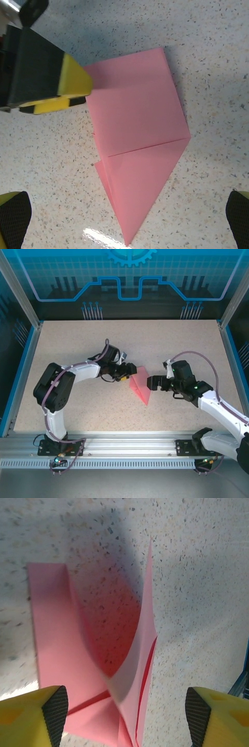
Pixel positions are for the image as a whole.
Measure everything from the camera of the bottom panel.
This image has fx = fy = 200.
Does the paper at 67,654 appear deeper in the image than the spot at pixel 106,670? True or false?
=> False.
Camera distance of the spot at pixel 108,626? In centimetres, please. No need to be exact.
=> About 15 centimetres.
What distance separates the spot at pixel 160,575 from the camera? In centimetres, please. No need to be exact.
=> About 19 centimetres.
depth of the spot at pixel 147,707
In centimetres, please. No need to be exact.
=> About 22 centimetres.
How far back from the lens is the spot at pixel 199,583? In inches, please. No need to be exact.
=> About 10 inches.
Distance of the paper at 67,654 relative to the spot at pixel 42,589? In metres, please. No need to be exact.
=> About 0.04 metres.
